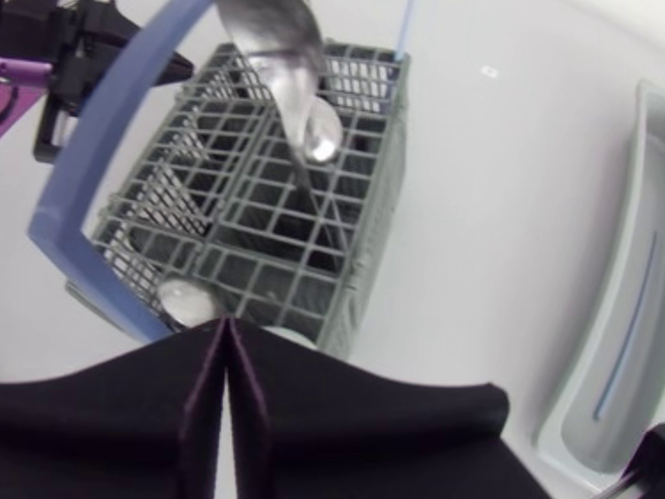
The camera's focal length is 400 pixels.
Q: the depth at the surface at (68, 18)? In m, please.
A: Roughly 0.195 m from the viewpoint.
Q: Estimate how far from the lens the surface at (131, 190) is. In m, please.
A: Close to 0.215 m.
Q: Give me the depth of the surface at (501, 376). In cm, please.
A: I'd say 26.0 cm.
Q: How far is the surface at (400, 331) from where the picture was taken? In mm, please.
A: 283 mm or so.
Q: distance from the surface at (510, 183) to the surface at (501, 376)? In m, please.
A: Estimated: 0.163 m.
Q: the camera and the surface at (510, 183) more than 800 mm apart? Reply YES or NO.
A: NO
